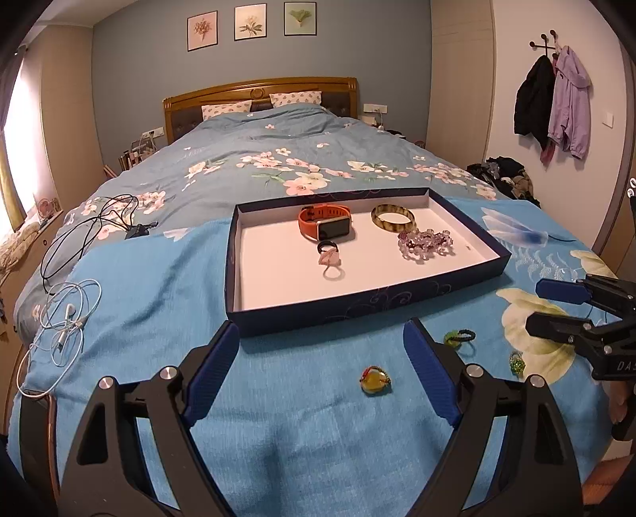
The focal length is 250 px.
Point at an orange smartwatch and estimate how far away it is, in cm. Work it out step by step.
Pixel: (323, 221)
Edges: (299, 225), (351, 217)
Apparent size = sqrt((351 - 299)**2 + (225 - 217)**2) = 53 px
Physical size ~ 6.1 cm
Distance from the camera = focal length * physical size / apparent size = 250 * 6.1 / 53 = 28.8 cm
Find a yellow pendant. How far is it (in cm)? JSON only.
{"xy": [374, 379], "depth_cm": 14.6}
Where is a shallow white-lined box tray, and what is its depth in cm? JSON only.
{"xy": [279, 288], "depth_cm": 22.8}
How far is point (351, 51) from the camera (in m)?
1.671
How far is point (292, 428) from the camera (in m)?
0.125
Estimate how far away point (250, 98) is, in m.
1.742
